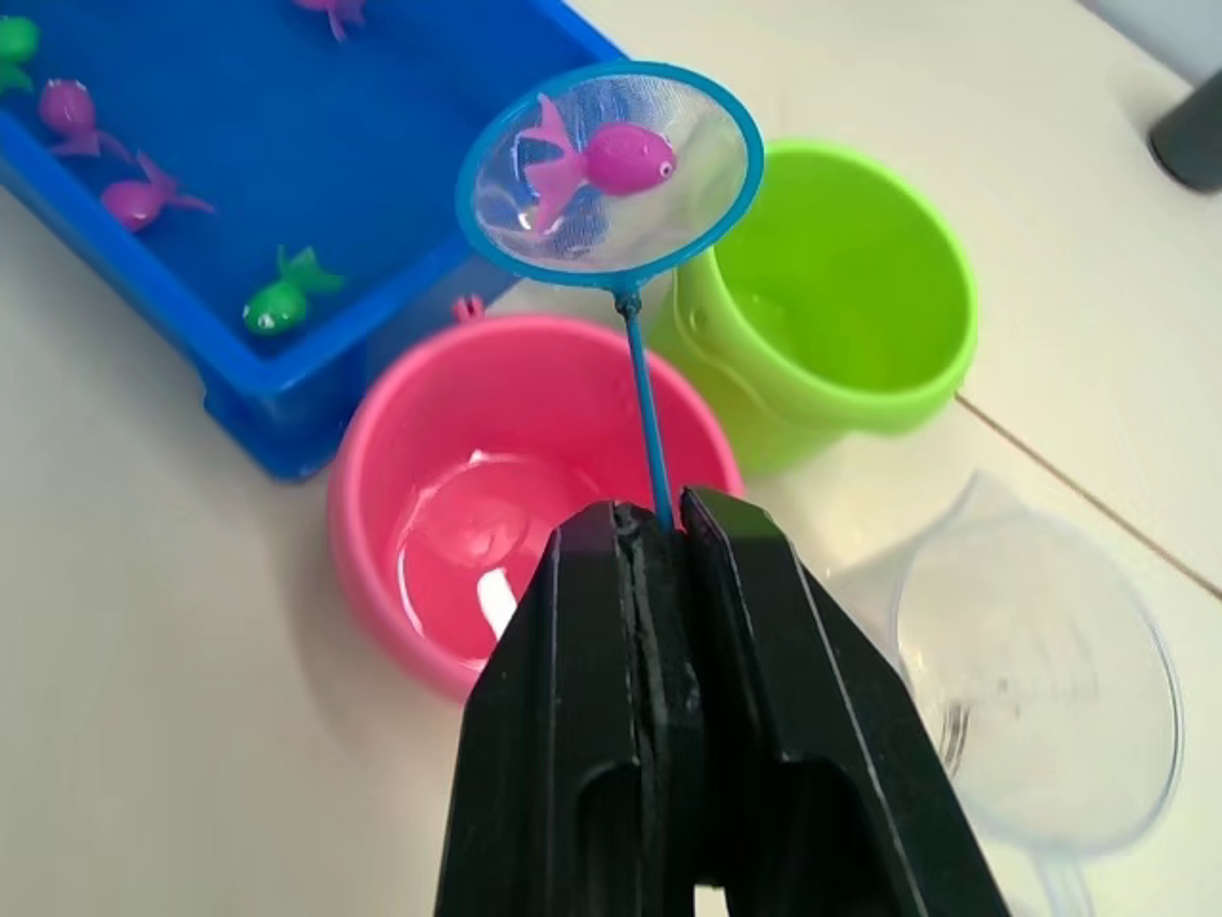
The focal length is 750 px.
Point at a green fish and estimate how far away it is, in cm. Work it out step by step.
Location: (277, 306)
Edge pixels: (248, 329), (316, 261)
Span in the image = √((316 − 248)² + (329 − 261)²) = 96 px
True span ≈ 3.5 cm
Depth = focal length × true span / span in the image = 750 × 3.5 / 96 = 27.3 cm
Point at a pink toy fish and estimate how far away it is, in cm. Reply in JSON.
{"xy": [134, 201], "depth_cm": 25.5}
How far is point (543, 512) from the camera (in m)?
0.25
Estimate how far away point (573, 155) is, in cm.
18.5
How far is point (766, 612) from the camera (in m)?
0.06
